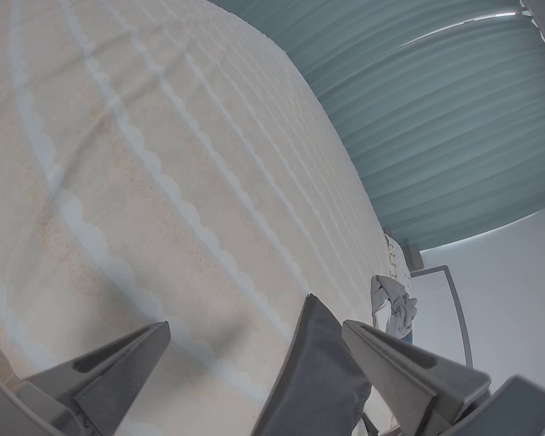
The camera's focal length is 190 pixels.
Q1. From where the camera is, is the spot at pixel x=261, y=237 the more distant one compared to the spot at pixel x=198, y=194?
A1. Yep

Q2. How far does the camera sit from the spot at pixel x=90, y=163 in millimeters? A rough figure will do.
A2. Approximately 98 mm

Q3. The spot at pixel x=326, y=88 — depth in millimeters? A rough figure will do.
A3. Approximately 1299 mm

